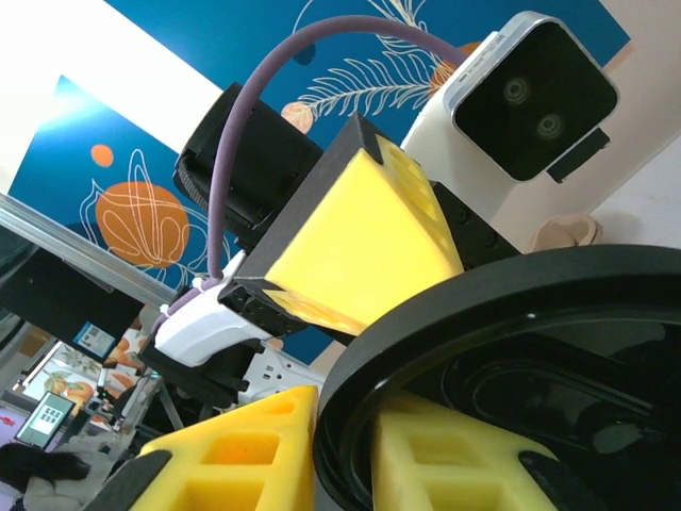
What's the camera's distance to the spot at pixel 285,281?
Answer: 8.4 cm
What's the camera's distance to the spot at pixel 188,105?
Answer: 61.3 cm
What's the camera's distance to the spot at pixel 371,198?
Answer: 8.0 cm
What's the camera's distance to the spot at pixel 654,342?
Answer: 8.0 cm
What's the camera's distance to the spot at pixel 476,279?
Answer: 6.1 cm
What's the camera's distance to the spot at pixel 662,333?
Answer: 7.8 cm
